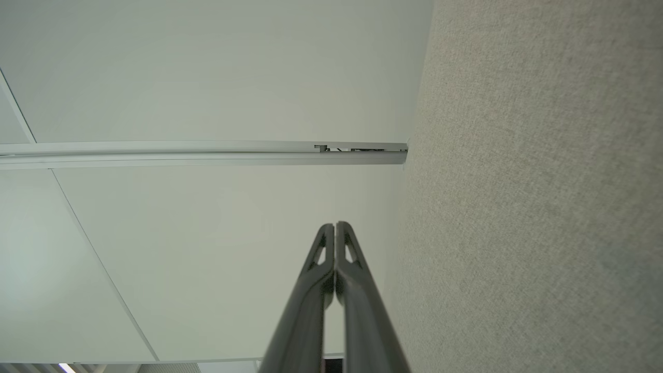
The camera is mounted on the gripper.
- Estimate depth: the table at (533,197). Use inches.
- 6.0 in
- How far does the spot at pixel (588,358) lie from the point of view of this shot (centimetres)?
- 11.9 cm
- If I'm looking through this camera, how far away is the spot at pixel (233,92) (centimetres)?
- 56.0 cm
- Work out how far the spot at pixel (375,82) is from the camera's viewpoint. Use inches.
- 22.3 in
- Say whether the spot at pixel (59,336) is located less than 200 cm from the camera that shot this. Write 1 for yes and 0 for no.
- 1
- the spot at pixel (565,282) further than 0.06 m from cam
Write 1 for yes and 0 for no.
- 1
